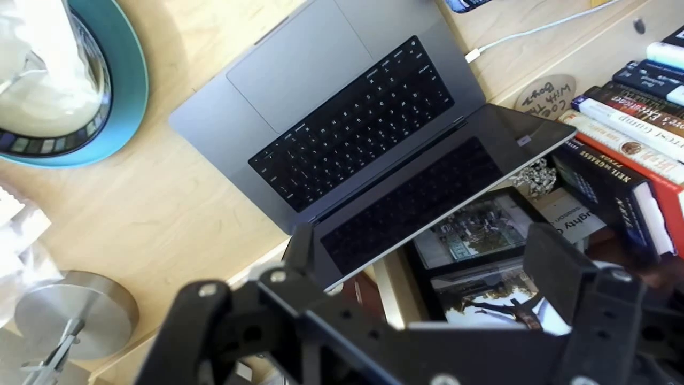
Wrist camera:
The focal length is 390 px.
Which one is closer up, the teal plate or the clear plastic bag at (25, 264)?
the teal plate
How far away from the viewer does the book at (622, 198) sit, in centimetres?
roughly 43.9 centimetres
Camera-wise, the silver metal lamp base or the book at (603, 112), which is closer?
the book
